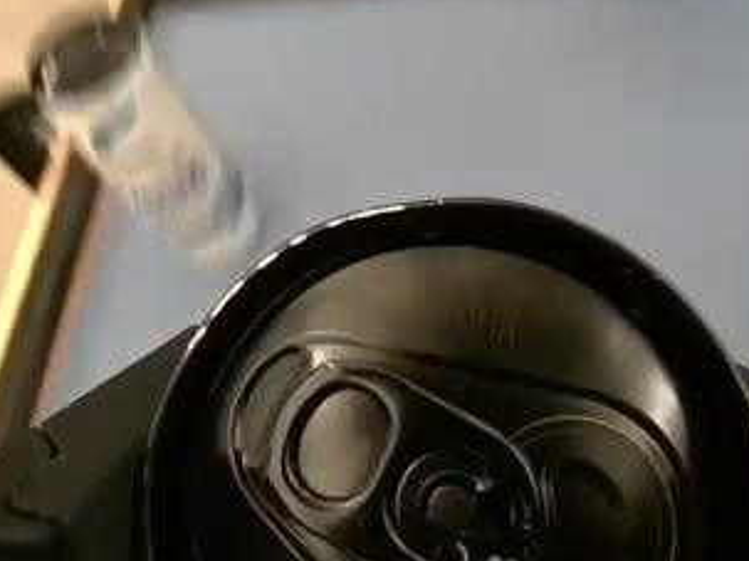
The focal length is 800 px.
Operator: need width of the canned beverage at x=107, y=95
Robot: I'd say 54 mm.
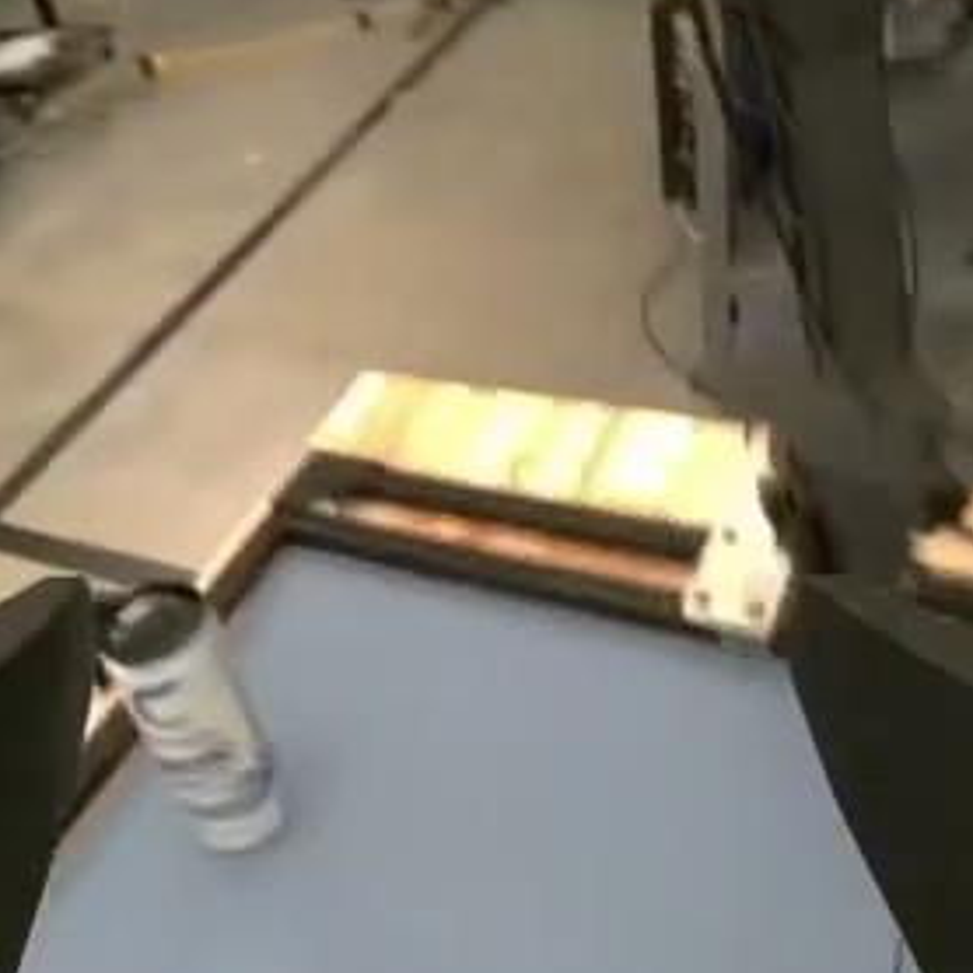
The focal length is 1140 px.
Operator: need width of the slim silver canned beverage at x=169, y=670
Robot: I'd say 52 mm.
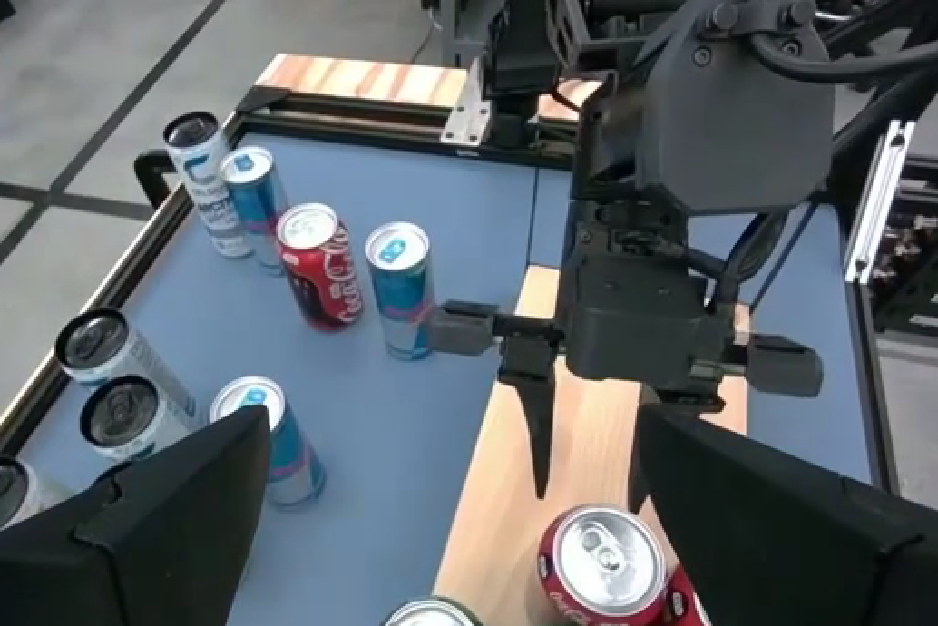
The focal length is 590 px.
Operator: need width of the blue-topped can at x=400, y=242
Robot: I'd say 49 mm.
